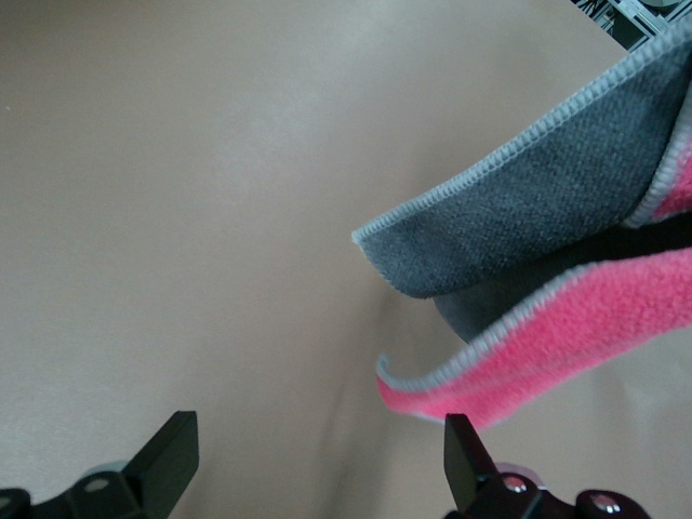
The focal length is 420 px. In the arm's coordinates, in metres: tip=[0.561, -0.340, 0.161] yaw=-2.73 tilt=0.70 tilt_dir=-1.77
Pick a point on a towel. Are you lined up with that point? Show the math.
Towel: pixel (562, 346)
Spot straight below the gripper: (236, 447)
Error right in the image ≈ 0.080 m
Error up in the image ≈ 0.025 m
Image right, in the arm's axes = (cos(yaw), sin(yaw)) = (cos(-2.73), sin(-2.73)) = (-0.916, -0.400)
Image up, in the arm's axes = (-sin(yaw), cos(yaw)) = (0.400, -0.916)
Move = error right × image right + error up × image up = 0.080 × (-0.916, -0.400) + 0.025 × (0.400, -0.916) = (-0.063, -0.055) m
Goal = tip + move = (0.561, -0.340) + (-0.063, -0.055) = (0.498, -0.395) m
Distance to move = √((-0.063)² + (-0.055)²) = 0.084 m
Lined up (within 0.02 m)? 0.084 ≥ 0.02, so no
